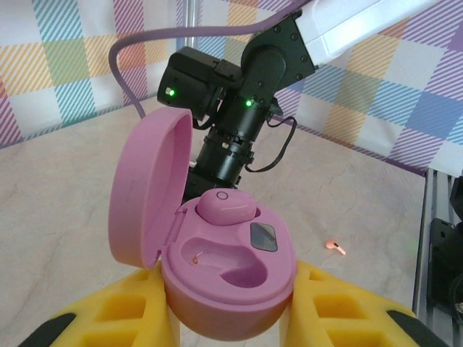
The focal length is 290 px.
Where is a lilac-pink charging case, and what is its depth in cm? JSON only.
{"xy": [152, 225], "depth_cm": 8.4}
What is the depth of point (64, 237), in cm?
38.8
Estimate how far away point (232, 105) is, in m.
0.320
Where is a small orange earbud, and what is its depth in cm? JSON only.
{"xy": [331, 243], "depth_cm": 43.2}
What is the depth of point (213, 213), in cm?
9.4
